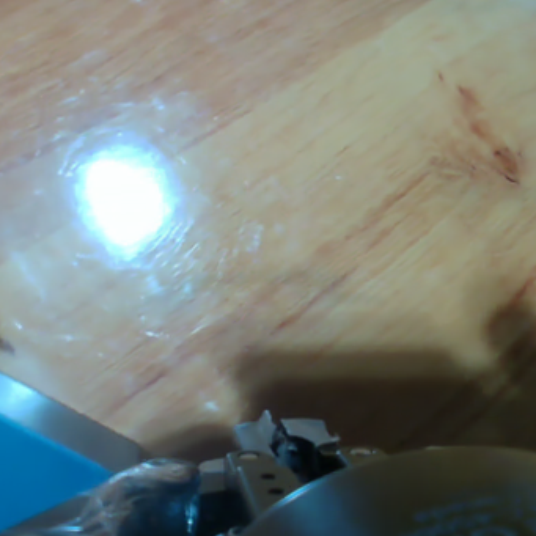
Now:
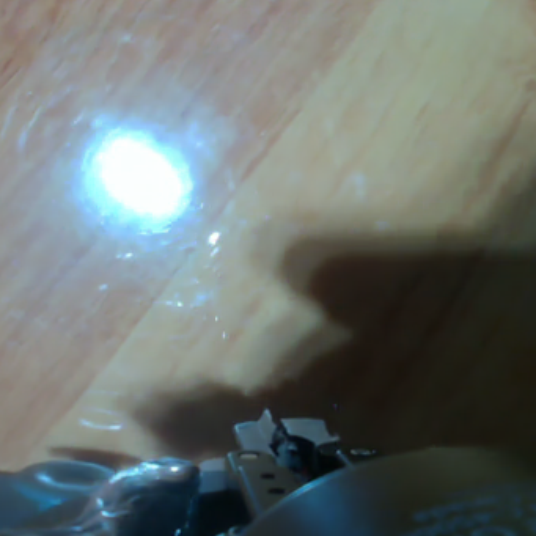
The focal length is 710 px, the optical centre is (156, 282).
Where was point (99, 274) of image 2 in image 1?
[39, 179]
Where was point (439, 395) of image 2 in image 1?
[274, 381]
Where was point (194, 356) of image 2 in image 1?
[90, 276]
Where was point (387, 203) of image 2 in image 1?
[290, 211]
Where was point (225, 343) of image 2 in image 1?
[120, 275]
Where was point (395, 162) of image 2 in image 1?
[308, 181]
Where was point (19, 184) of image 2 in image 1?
[2, 81]
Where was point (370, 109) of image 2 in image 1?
[303, 131]
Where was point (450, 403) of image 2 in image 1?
[280, 391]
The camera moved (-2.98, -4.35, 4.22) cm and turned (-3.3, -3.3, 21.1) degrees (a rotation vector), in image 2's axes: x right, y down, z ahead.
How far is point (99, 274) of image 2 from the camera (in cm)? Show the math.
In image 1: (39, 179)
Lens distortion: small
Corrected for the turn = (39, 179) rotated by (3.3, 3.3, -21.1) degrees = (42, 181)
Shift in y = 181 - 274 = -93 px
Pixels from centre = 181 - 282 = -101 px
Depth = (focal length * move down - pixels from centre * move ahead) / shift = (710 * (-4.35) - (-101) * 4.22) / (-93) = (-3088.5 - (-426.22)) / (-93) = -2662.28 / (-93) = 28.6 cm
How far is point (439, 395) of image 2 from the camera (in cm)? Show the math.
In image 1: (274, 381)
Lens distortion: small
Corrected for the turn = (274, 381) rotated by (3.3, 3.3, -21.1) degrees = (336, 285)
Shift in y = 285 - 395 = -110 px
Pixels from centre = 285 - 282 = 3 px
Depth = (focal length * move down - pixels from centre * move ahead) / shift = (710 * (-4.35) - 3 * 4.22) / (-110) = (-3088.5 - 12.66) / (-110) = -3101.16 / (-110) = 28.2 cm
